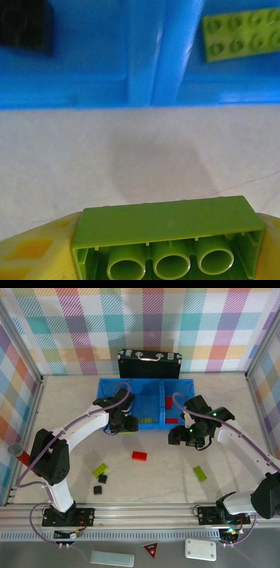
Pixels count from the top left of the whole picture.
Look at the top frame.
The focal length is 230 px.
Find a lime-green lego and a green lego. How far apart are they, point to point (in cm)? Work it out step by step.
Lime-green lego: pixel (168, 236), depth ≈ 7.2 cm
Green lego: pixel (243, 33), depth ≈ 17.1 cm
Offset in the image plane ≈ 12.5 cm
Depth offset = 17.1 - 7.2 = 9.9 cm
Straight-line distance = √(offset in the image plane² + depth offset²) = √(12.5² + 9.9²) = 15.9 cm
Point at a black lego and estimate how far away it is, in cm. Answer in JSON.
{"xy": [17, 24], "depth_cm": 13.3}
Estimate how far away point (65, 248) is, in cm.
7.1
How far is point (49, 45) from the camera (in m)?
0.15
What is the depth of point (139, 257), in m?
0.07
